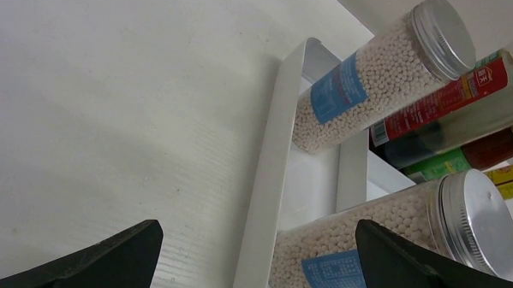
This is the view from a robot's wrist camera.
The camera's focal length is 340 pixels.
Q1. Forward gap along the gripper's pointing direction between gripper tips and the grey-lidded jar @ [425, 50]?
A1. 12.3 cm.

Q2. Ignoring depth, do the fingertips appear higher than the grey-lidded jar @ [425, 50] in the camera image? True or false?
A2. False.

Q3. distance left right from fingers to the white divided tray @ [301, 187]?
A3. Right: 3.6 cm.

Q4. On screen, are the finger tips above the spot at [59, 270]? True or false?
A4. True.

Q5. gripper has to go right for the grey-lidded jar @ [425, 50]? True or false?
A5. True.

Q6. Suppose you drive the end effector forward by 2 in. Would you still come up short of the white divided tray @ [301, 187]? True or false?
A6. True.

